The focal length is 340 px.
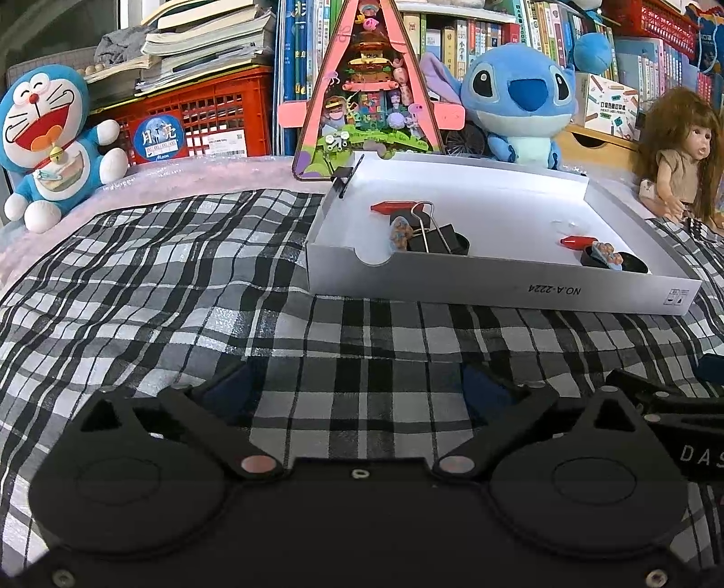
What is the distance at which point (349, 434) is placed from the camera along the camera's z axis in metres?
0.13

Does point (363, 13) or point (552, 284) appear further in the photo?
point (363, 13)

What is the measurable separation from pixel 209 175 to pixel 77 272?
0.22 meters

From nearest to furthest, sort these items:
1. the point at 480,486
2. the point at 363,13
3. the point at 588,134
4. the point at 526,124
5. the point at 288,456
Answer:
1. the point at 480,486
2. the point at 288,456
3. the point at 363,13
4. the point at 526,124
5. the point at 588,134

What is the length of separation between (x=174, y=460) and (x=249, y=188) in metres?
0.34

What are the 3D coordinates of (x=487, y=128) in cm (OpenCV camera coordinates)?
(15.7, -19.2, 36.3)

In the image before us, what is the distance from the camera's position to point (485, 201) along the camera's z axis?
31.8 cm

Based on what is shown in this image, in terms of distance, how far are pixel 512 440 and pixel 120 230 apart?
35.8 cm

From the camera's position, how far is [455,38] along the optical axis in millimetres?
391

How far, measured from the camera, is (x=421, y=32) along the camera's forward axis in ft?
1.26

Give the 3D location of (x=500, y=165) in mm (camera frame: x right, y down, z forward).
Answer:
(161, -137, 347)

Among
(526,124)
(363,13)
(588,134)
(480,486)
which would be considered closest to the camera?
(480,486)

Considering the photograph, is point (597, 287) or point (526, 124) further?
point (526, 124)

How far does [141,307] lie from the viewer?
191 mm

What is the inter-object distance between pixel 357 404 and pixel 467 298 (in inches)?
3.51

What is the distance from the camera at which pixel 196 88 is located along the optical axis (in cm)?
37.6

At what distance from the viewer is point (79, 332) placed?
0.544 feet

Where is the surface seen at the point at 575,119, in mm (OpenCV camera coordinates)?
(354, -271, 420)

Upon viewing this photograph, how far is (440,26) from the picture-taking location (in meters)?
0.39

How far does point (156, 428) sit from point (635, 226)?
1.274 feet

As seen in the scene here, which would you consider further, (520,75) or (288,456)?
(520,75)

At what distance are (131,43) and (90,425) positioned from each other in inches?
23.83

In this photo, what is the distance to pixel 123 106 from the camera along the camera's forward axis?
37.5 centimetres
